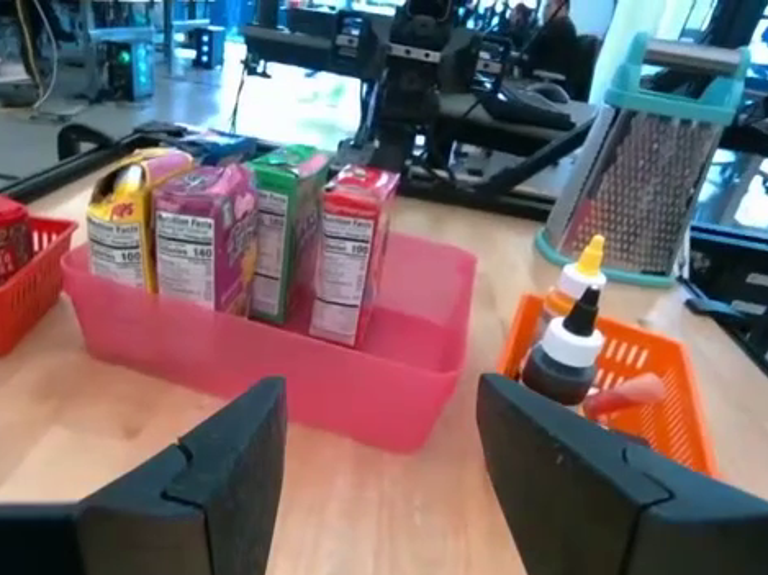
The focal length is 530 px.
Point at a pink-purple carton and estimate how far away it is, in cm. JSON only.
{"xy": [207, 199], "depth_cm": 30.3}
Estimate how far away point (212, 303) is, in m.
0.33
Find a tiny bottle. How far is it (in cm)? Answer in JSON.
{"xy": [560, 367], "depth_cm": 27.5}
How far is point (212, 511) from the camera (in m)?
0.06
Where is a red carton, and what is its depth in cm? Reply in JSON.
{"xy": [361, 190], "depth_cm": 34.7}
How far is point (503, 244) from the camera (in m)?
0.64
